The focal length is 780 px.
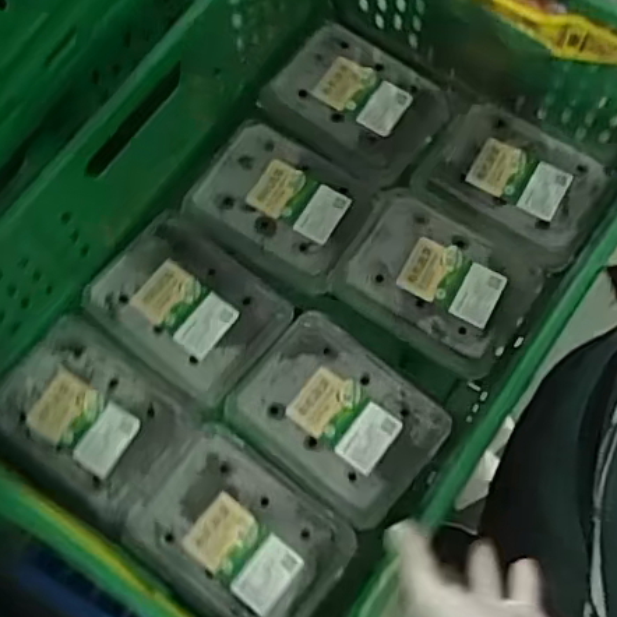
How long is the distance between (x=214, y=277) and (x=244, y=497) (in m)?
0.20

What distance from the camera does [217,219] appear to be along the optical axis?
748 mm

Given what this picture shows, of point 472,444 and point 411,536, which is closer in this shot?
point 411,536

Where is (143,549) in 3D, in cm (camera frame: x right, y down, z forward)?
(-13.9, 20.3, 65.2)

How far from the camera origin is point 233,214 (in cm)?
74.5

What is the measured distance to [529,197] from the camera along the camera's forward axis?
2.442 ft

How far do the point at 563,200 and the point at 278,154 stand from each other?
0.28 m

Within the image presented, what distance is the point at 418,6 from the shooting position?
782 mm

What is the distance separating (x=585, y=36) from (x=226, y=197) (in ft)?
1.15

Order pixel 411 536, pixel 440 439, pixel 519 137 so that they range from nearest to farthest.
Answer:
pixel 411 536
pixel 440 439
pixel 519 137

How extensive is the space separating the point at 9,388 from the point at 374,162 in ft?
1.32

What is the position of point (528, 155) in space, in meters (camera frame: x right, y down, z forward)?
(0.214, -0.149, 0.759)

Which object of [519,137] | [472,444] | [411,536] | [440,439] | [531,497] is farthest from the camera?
[519,137]

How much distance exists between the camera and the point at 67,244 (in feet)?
2.21

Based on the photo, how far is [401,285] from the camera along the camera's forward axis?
717 mm

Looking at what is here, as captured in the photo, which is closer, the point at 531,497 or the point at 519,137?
the point at 531,497

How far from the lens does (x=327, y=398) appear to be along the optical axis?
0.69m

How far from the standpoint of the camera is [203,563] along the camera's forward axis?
641mm

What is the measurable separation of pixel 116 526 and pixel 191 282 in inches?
8.99

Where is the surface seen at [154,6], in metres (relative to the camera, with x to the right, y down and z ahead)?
(-0.142, -0.279, 0.708)

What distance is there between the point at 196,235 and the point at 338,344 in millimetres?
179

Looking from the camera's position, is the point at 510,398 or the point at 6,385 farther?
the point at 6,385

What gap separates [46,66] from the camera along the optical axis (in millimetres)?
619
